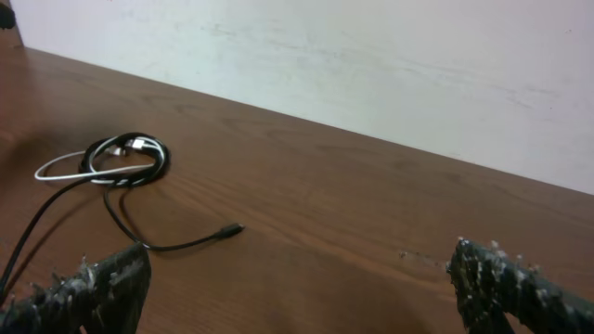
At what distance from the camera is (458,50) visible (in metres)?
0.500

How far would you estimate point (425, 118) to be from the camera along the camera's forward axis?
56.6 centimetres

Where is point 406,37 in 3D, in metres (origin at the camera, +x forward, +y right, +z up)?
(0.517, 0.195, 0.221)

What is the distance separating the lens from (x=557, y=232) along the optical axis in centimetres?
42.4

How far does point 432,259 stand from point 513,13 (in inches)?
15.69

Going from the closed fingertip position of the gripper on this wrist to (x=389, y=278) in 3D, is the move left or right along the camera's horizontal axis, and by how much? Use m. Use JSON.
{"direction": "right", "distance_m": 0.100}

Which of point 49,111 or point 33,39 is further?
point 33,39

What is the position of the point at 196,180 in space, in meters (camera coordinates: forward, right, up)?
(0.416, -0.135, -0.020)

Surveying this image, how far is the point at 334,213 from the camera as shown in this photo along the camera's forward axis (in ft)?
1.292

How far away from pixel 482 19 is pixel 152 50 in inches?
26.48

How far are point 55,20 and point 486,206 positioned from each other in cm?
105.0

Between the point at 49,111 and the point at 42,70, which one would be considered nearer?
the point at 49,111

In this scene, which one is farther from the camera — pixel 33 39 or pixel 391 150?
pixel 33 39

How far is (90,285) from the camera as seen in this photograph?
0.232ft

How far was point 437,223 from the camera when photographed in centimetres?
40.5

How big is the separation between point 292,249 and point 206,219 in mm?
108

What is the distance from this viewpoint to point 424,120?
56.8cm

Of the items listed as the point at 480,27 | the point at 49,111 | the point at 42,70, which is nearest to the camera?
the point at 480,27

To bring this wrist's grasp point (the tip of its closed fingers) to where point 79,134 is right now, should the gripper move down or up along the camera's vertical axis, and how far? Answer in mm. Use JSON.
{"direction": "up", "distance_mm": 84}

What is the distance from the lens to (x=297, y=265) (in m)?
0.313

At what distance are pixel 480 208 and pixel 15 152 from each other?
2.210 ft

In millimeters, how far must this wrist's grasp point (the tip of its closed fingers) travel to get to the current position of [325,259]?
242

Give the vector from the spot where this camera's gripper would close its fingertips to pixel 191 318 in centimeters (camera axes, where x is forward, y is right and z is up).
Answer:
(15.6, -8.6, -9.3)

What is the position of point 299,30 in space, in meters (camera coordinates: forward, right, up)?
(0.571, 0.010, 0.258)

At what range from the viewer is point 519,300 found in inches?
2.66

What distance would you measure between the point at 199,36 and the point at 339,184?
454mm

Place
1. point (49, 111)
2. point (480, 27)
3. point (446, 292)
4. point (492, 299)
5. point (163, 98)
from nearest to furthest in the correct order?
1. point (492, 299)
2. point (446, 292)
3. point (480, 27)
4. point (49, 111)
5. point (163, 98)
